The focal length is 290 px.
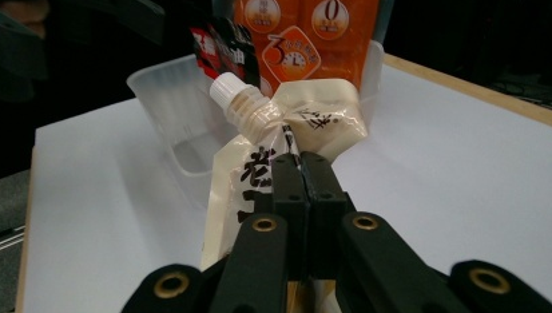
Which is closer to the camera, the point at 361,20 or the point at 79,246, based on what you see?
the point at 79,246

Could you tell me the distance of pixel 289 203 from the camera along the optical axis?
0.076m

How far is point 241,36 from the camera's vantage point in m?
0.223

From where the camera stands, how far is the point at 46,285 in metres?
0.219

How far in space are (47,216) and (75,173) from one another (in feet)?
0.200

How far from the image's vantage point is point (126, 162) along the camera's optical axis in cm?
32.8

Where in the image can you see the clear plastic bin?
[174,117]

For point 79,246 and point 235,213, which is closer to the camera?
point 235,213

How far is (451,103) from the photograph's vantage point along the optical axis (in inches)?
14.53

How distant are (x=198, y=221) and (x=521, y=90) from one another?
6.708 feet

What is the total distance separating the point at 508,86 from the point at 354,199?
1.953 m

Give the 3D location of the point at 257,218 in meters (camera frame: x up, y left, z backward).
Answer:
(-0.015, 0.005, -0.072)

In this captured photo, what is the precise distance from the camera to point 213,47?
258 mm

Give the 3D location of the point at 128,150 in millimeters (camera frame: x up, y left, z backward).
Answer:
(7, 176, -346)

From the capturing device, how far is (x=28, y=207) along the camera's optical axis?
0.939ft

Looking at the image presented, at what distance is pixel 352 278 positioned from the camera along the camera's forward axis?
2.71 inches

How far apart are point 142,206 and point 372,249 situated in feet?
0.856

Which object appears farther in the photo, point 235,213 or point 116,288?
point 116,288
